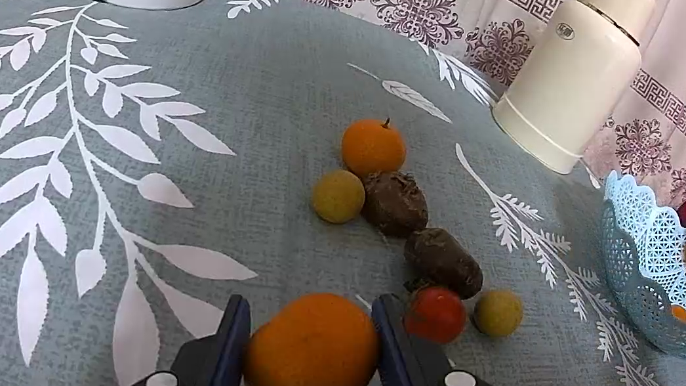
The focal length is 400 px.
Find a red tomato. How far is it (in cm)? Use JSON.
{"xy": [435, 314], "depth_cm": 16.2}
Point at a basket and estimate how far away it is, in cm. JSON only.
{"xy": [639, 274], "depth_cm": 20.6}
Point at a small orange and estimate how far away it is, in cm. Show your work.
Position in the image: (373, 148)
Edge pixels: (340, 152), (404, 140)
Span in pixels = √((404 - 340)² + (152 - 140)²) = 65 px
Physical span ≈ 4.0 cm
Distance from the camera = focal length × physical span / span in pixels = 400 × 4.0 / 65 = 24.6 cm
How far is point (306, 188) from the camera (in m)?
0.22
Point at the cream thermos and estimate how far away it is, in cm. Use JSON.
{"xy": [574, 84], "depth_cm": 34.9}
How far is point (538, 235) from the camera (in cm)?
27.3
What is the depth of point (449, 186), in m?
0.28
